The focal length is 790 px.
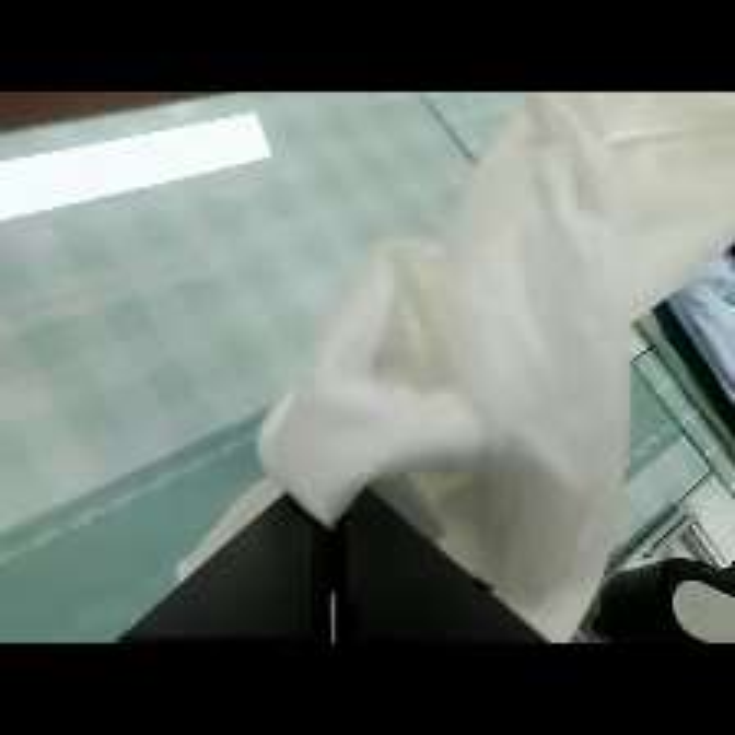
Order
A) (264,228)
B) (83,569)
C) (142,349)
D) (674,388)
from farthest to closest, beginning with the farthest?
(674,388), (264,228), (142,349), (83,569)

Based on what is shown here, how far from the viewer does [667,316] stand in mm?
1036

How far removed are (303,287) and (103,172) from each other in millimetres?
232

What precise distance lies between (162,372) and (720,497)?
677mm

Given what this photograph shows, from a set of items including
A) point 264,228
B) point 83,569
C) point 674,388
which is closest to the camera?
point 83,569

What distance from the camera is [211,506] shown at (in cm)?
66.9

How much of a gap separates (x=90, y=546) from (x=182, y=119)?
496 millimetres

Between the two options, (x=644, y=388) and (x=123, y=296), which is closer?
(x=123, y=296)

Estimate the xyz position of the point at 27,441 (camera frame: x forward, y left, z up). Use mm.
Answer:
(630, 251, -49)

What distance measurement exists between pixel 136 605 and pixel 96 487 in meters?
0.100

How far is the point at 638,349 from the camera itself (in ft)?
3.334

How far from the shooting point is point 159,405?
69.5 centimetres

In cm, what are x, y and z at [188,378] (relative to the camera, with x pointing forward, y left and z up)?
(72.0, 14.0, 0.1)

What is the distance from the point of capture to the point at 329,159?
0.946 metres

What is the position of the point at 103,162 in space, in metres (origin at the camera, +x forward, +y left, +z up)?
(0.800, 0.242, 0.222)

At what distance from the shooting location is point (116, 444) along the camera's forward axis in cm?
66.0

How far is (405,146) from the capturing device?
40.17 inches

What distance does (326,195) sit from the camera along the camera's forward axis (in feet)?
2.996

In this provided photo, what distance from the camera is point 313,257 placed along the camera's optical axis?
85.7cm

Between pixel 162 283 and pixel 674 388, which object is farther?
pixel 674 388

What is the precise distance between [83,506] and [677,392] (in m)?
0.746

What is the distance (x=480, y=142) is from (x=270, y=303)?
46.8 centimetres
